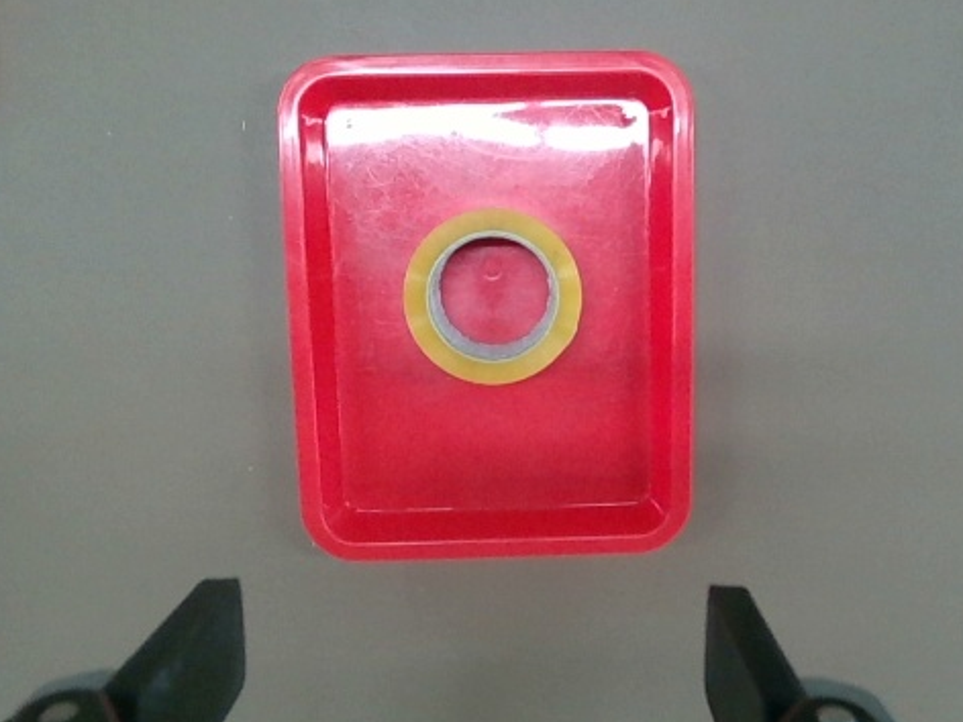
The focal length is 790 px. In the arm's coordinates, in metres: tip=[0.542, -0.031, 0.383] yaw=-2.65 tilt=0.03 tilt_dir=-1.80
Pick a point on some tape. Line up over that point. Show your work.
Tape: at (472, 359)
Going straight down, the gripper lands at: (502, 360)
Error right in the picture ≈ -0.019 m
Error up in the picture ≈ 0.001 m
Picture right, in the arm's axes = (cos(yaw), sin(yaw)) = (cos(-2.65), sin(-2.65)) = (-0.882, -0.472)
Picture up, in the arm's axes = (-sin(yaw), cos(yaw)) = (0.472, -0.882)
Move = error right × picture right + error up × picture up = -0.019 × (-0.882, -0.472) + 0.001 × (0.472, -0.882) = (0.017, 0.008) m
Goal = tip + move = (0.542, -0.031) + (0.017, 0.008) = (0.559, -0.023) m
Distance to move = √(0.017² + 0.008²) = 0.019 m
Lined up already (within 0.02 m)? 0.019 < 0.02, so yes
